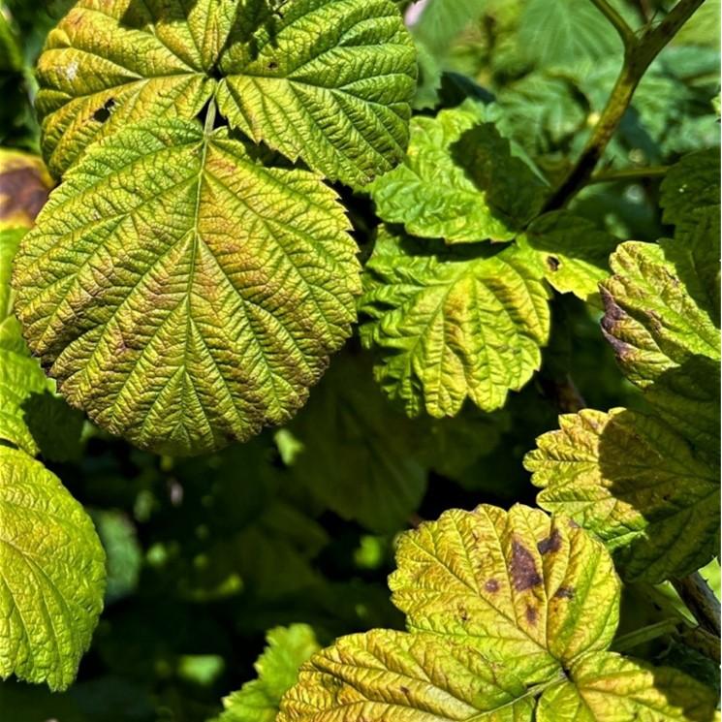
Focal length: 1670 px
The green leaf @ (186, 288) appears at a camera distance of 39.6 centimeters.
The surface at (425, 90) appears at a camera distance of 53.5 centimeters.
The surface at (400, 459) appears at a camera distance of 54.5 centimeters.
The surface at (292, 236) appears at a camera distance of 39.8 centimeters.
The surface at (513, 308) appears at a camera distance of 43.3 centimeters.
